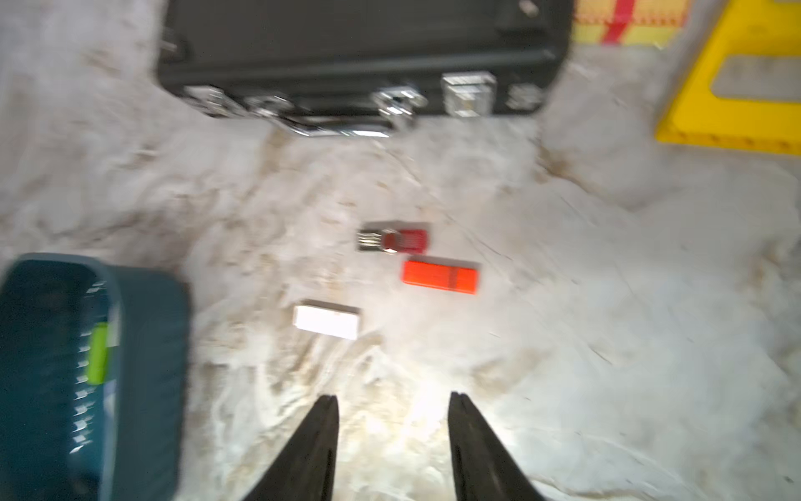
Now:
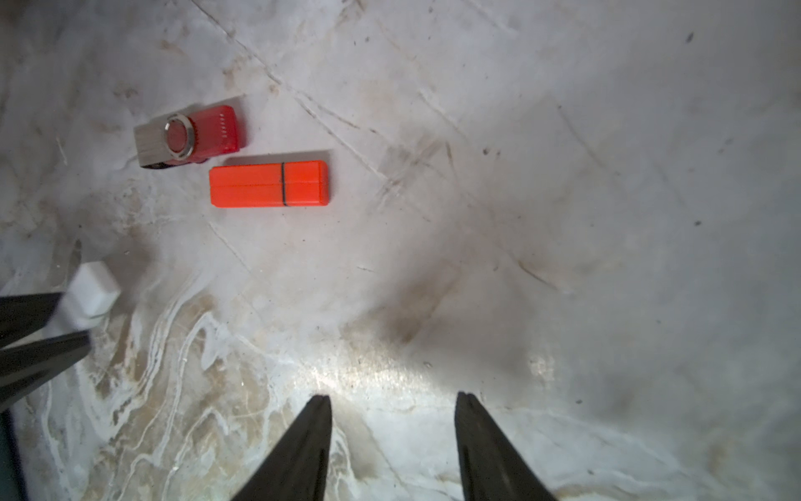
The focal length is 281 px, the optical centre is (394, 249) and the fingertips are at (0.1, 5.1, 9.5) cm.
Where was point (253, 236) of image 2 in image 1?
[419, 303]
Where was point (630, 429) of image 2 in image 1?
[653, 455]
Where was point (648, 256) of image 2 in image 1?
[663, 352]
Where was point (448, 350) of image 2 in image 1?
[542, 392]
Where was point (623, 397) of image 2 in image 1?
[649, 434]
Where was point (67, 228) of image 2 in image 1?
[279, 274]
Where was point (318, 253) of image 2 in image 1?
[463, 320]
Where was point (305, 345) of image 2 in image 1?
[444, 377]
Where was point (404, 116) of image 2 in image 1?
[527, 254]
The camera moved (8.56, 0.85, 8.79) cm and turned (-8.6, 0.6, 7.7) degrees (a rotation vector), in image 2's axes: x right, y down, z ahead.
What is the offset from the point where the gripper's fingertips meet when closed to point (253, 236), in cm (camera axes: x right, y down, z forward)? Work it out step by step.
Same point in image 1: (419, 303)
Lens distortion: small
With the camera's turn undone = (419, 303) rotated by (8.6, -0.6, -7.7) degrees = (420, 257)
Parallax in x = 420 - 253 = 167 px
Pixels from centre = 420 - 394 = 26 px
Depth = (focal length * move right - pixels from centre * move ahead) / parallax = (281 * 8.56 - 26 * 8.79) / 167 = (2405.36 - 228.54) / 167 = 2176.82 / 167 = 13.0 cm
Right of the camera = (x - centre x) * depth / focal length = (253 - 394) * 13.0 / 281 = -6.5 cm
Down from the camera = (y - centre y) * depth / focal length = (236 - 249) * 13.0 / 281 = -0.6 cm
Offset = (right, down, depth) - fingertips = (-6.5, -0.6, 13.0) - (0.1, 5.1, 9.5) = (-6.6, -5.7, 3.5) cm
Would the fingertips close on that exact spot? no
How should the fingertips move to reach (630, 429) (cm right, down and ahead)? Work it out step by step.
Same point in image 1: (653, 455)
Lens distortion: small, but non-square pixels can throw off triangulation
Estimated depth ≈ 10.0 cm
Right of the camera ≈ 8.4 cm
Down from the camera ≈ 6.0 cm
Offset = (right, down, depth) - fingertips = (8.4, 6.0, 10.0) - (0.1, 5.1, 9.5) = (8.3, 0.9, 0.5) cm
Would the fingertips close on that exact spot? no
